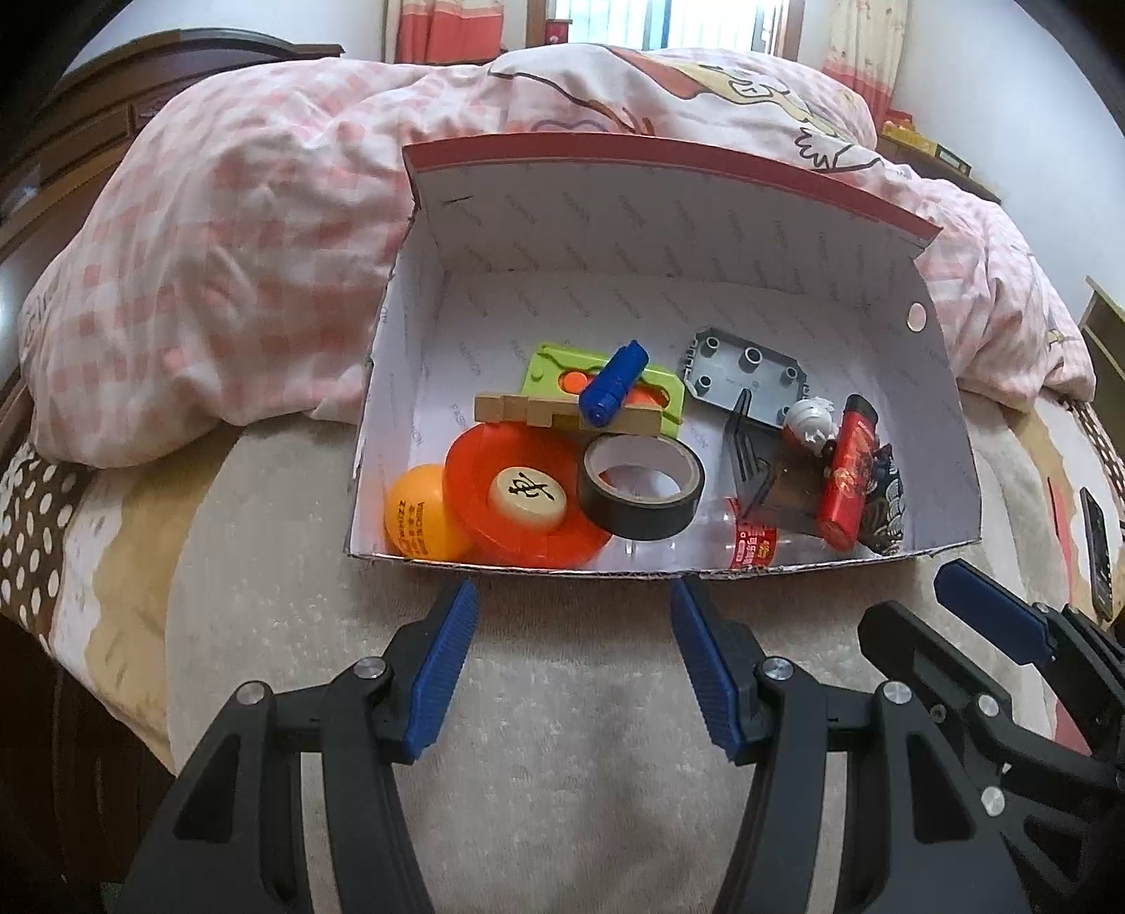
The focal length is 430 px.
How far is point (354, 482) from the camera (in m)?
0.141
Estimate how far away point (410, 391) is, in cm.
19.1
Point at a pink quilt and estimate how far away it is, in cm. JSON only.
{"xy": [275, 274], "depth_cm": 17.1}
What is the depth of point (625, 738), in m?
0.140
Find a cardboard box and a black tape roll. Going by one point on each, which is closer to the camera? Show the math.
Cardboard box: pixel (595, 242), depth: about 20.4 cm
Black tape roll: pixel (626, 515), depth: about 14.8 cm
Compare the depths: 14.8 < 20.4
Closer to the camera: black tape roll
